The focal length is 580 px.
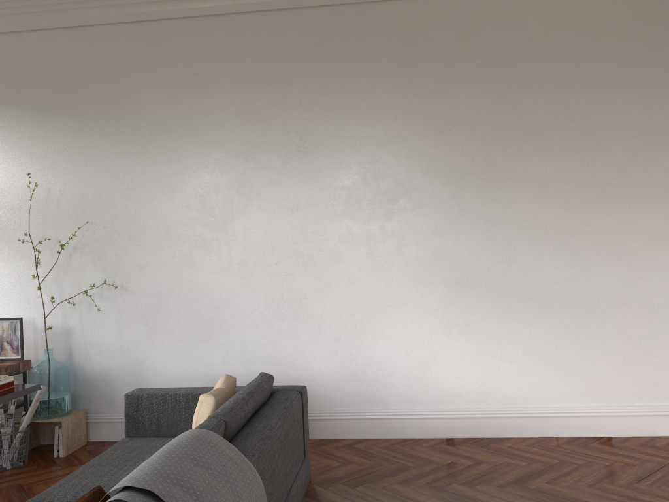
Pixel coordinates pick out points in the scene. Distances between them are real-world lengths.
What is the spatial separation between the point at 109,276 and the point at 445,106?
325cm

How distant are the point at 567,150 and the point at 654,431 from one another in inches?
92.9

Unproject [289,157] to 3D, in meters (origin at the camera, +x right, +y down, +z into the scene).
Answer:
(-0.39, -0.90, 4.93)

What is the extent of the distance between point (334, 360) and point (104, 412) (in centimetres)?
210

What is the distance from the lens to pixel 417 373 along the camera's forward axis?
4.83 m

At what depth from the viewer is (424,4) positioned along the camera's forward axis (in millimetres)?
4818

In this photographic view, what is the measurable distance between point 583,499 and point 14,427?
428 cm

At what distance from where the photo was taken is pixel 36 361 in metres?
5.17

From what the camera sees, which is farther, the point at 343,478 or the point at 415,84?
the point at 415,84

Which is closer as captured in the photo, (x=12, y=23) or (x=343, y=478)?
(x=343, y=478)

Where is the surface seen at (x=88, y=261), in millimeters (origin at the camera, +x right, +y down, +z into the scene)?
(-2174, -17, 5119)

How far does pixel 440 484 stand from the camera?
3804 mm

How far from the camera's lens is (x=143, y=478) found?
74.4 inches

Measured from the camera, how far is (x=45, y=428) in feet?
16.5

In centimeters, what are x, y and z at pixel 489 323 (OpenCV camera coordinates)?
(127, 50, 477)

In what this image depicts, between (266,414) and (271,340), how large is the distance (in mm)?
1744

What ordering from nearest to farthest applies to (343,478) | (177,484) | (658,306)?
(177,484) < (343,478) < (658,306)

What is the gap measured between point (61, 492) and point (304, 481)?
1.44 meters

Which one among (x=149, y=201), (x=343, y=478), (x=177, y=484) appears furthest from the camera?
(x=149, y=201)

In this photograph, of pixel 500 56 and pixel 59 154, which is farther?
pixel 59 154

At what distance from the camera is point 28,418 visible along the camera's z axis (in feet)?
14.7

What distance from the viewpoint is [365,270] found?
487cm

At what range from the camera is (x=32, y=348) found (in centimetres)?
518
